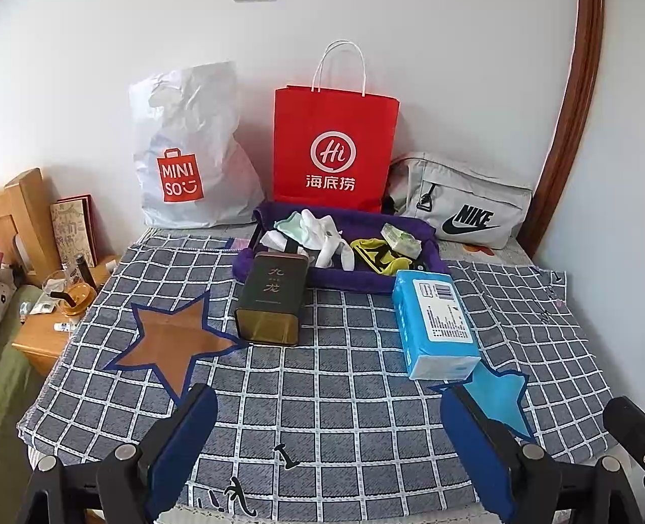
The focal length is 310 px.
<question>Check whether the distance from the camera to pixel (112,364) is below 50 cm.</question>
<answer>Yes.</answer>
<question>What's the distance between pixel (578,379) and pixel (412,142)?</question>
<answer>61.3 cm.</answer>
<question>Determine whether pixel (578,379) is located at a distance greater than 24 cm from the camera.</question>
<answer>Yes.</answer>
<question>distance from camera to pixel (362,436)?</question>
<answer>29.8 cm.</answer>
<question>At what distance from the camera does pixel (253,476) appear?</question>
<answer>24.8 cm.</answer>
